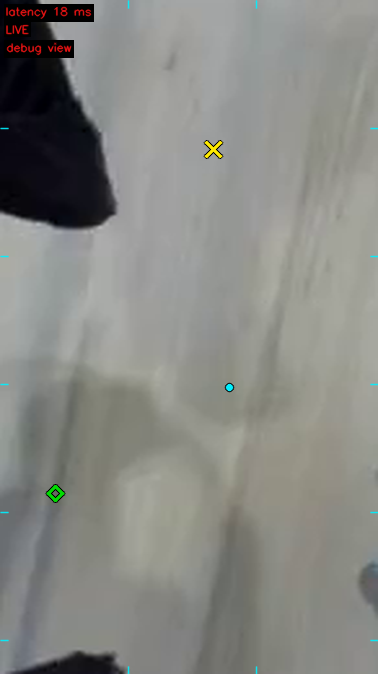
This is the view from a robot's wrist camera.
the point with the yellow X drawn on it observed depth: 479 millimeters
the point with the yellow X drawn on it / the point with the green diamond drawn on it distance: 186 millimeters
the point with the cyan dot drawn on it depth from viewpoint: 464 millimeters
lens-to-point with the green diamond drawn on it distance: 459 millimeters
